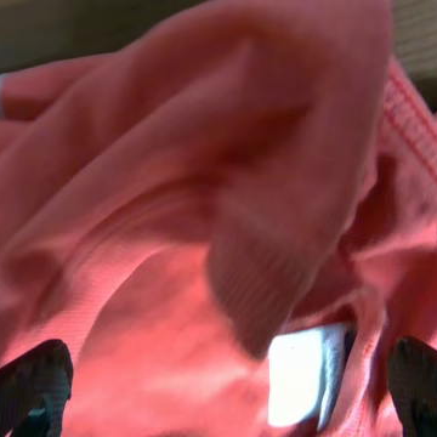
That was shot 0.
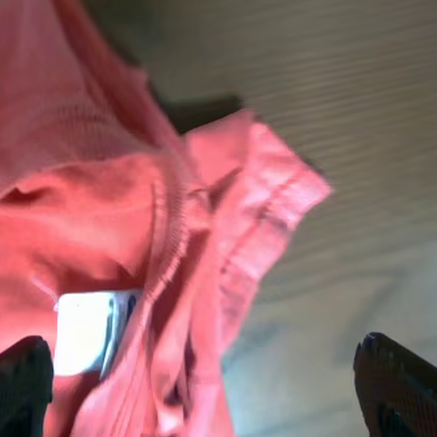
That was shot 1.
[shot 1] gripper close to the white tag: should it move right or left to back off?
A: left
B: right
B
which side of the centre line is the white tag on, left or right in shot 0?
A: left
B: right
B
